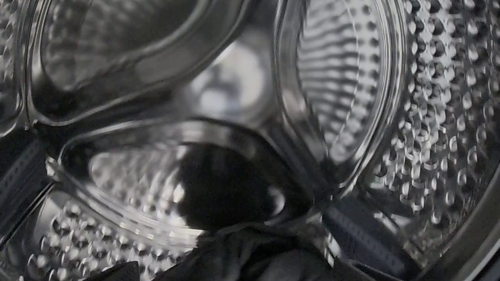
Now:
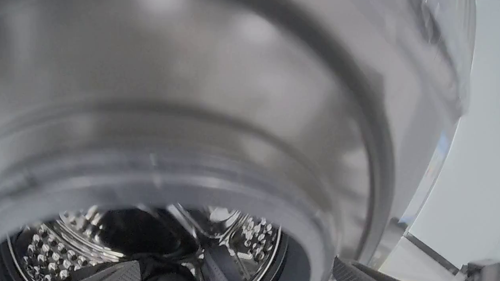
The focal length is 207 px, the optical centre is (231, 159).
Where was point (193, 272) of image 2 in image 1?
[316, 245]
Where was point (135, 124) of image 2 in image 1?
out of view
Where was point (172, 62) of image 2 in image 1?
out of view
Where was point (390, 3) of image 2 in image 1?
out of view
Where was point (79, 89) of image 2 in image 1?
out of view
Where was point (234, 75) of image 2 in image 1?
out of view
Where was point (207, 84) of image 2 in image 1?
out of view
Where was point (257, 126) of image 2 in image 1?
out of view
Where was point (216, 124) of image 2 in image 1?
out of view
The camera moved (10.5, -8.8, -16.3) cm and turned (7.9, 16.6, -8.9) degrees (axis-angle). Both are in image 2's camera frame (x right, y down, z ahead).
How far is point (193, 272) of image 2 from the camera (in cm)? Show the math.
Same point in image 1: (316, 245)
Lens distortion: too large to triangulate
Depth: about 41.1 cm
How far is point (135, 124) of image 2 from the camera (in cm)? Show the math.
Same point in image 1: out of view, so can't triangulate
Depth: about 7.4 cm
